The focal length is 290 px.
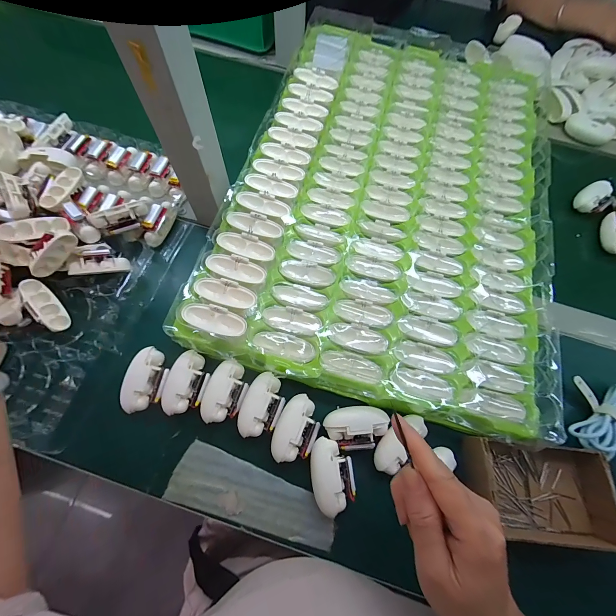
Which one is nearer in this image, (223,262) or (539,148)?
(223,262)

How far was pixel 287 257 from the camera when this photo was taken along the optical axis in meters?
0.360

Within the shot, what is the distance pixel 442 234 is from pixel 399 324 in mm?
146

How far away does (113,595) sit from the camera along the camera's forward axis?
13.21 inches

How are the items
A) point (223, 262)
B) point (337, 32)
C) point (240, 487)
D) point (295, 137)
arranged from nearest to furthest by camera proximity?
point (240, 487)
point (223, 262)
point (295, 137)
point (337, 32)

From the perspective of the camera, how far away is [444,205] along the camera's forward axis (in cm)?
40.5

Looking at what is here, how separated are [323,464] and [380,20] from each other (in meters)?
0.751

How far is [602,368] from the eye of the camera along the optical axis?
1.101 feet

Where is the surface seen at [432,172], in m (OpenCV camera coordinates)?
(0.177, -0.193, 0.420)

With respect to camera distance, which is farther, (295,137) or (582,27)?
(582,27)

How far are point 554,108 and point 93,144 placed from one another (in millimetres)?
712

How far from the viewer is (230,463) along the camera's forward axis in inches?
11.53

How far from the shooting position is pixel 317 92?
43.2 cm

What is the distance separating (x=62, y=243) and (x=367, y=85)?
49.6cm

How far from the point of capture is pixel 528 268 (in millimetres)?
366

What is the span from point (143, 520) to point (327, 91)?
25.41 inches

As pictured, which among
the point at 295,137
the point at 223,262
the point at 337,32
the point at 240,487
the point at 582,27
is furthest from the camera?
the point at 582,27

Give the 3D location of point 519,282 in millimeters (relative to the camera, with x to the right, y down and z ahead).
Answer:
(257, -31, 356)

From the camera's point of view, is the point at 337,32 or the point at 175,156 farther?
the point at 337,32

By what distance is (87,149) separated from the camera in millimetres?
404

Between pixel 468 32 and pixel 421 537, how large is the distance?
0.892 metres

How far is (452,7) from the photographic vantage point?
616 mm

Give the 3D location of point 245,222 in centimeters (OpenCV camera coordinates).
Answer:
(-7.5, -10.2, 35.0)
